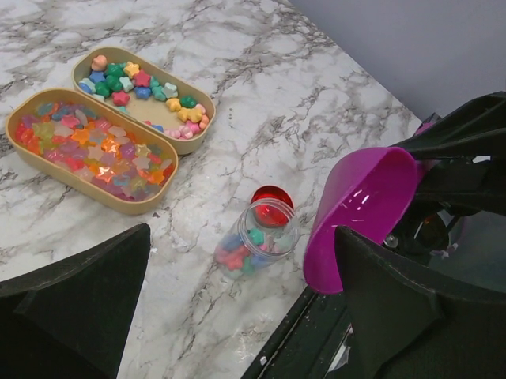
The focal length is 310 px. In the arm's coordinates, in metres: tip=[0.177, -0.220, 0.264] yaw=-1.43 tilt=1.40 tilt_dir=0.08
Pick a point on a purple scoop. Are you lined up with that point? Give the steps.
Purple scoop: at (371, 185)
Going straight down, the gripper lands at: (176, 311)
Offset right in the picture ≈ 0.099 m
Offset up in the picture ≈ 0.055 m
Picture right, in the arm's axes = (cos(yaw), sin(yaw)) = (cos(-1.43), sin(-1.43)) = (0.140, -0.990)
Picture up, in the arm's axes = (-sin(yaw), cos(yaw)) = (0.990, 0.140)
Move = offset right * picture right + offset up * picture up = 0.099 * (0.140, -0.990) + 0.055 * (0.990, 0.140) = (0.068, -0.090) m
Goal = tip + move = (0.177, -0.220) + (0.068, -0.090) = (0.245, -0.310) m
Length of the move = sqrt(0.068^2 + (-0.090)^2) = 0.113 m
Lined up (within 0.02 m)? 0.113 >= 0.02, so no
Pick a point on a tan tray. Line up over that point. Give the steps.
Tan tray: at (55, 95)
Going straight down, the gripper lands at: (176, 311)
Offset right in the picture ≈ -0.185 m
Offset up in the picture ≈ 0.237 m
Picture right, in the arm's axes = (cos(yaw), sin(yaw)) = (cos(-1.43), sin(-1.43)) = (0.140, -0.990)
Picture up, in the arm's axes = (-sin(yaw), cos(yaw)) = (0.990, 0.140)
Move = offset right * picture right + offset up * picture up = -0.185 * (0.140, -0.990) + 0.237 * (0.990, 0.140) = (0.209, 0.216) m
Goal = tip + move = (0.177, -0.220) + (0.209, 0.216) = (0.386, -0.004) m
Length of the move = sqrt(0.209^2 + 0.216^2) = 0.301 m
Lined up before moving (within 0.02 m)? 0.301 >= 0.02, so no
